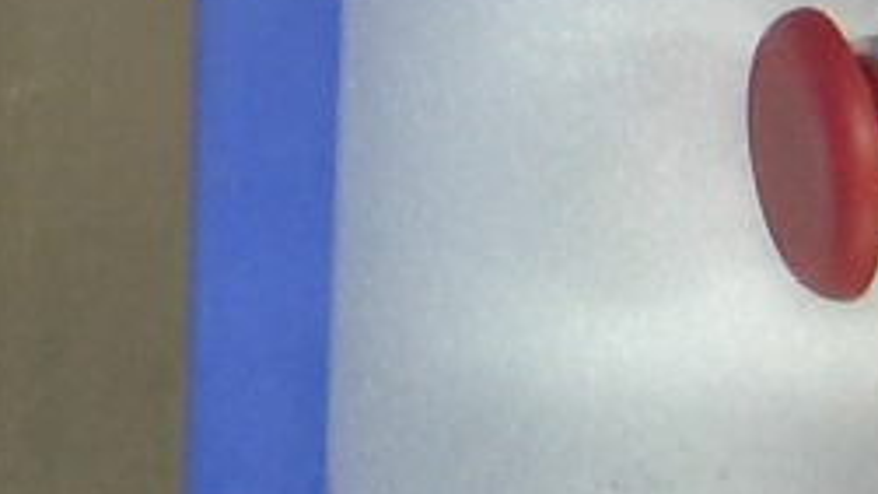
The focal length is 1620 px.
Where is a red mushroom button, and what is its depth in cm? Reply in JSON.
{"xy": [848, 155], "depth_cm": 19.9}
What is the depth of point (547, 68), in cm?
23.0
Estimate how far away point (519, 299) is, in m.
0.24
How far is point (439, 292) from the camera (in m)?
0.24
